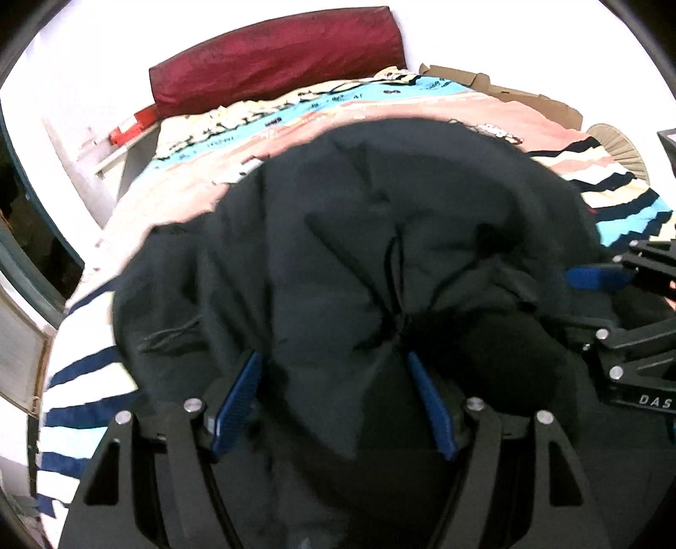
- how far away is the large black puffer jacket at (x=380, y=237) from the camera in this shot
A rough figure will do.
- 12 cm
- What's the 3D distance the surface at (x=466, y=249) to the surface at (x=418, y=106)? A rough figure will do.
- 87 cm
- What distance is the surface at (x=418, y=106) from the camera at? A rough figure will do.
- 71 cm
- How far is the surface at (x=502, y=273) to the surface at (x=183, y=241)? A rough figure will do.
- 21 cm
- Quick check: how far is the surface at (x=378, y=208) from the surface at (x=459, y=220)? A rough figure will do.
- 4 cm
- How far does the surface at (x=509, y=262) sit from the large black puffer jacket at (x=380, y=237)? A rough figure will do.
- 7 cm
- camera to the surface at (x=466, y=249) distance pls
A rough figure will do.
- 11 cm
